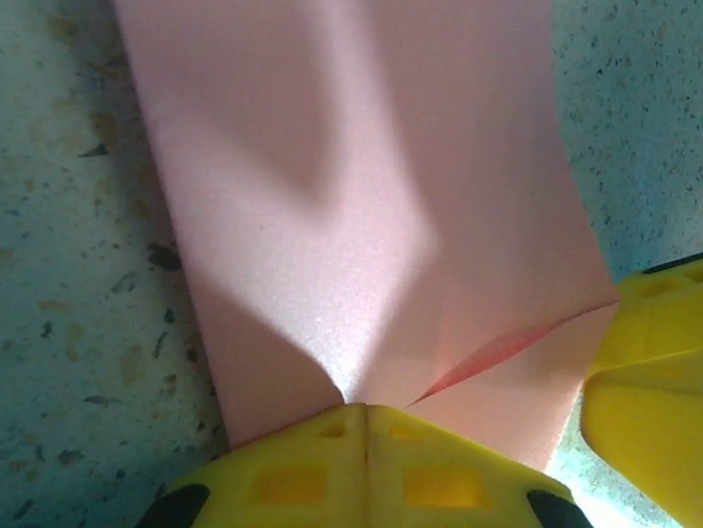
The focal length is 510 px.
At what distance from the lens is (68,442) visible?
2.57 inches

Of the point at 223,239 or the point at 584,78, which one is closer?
the point at 223,239

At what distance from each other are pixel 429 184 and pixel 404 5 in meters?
0.032

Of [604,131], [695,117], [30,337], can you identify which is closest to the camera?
[30,337]

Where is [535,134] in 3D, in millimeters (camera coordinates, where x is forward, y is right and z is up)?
(118, 43, 30)

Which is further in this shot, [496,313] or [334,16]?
[496,313]

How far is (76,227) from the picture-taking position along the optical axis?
0.062m

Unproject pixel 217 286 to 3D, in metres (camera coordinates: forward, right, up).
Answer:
(0.072, -0.019, -0.003)

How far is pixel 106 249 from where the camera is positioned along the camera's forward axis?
0.065m

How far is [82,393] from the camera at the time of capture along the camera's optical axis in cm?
6.6

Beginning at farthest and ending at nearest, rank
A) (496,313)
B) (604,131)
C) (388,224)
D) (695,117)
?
(695,117)
(604,131)
(496,313)
(388,224)

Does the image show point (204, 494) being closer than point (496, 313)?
Yes

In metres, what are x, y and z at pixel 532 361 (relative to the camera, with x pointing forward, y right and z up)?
(0.125, 0.045, -0.024)

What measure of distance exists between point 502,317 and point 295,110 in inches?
2.73

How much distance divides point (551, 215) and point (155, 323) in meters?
0.097

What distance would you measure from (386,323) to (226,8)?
0.190ft

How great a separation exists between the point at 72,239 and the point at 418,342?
0.064 m

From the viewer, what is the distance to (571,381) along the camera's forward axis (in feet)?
0.434

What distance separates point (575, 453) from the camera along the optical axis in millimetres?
157

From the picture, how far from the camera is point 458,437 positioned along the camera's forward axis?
0.256ft

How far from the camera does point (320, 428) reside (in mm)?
82

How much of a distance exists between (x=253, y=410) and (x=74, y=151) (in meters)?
0.044

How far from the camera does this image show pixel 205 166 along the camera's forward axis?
6.8cm
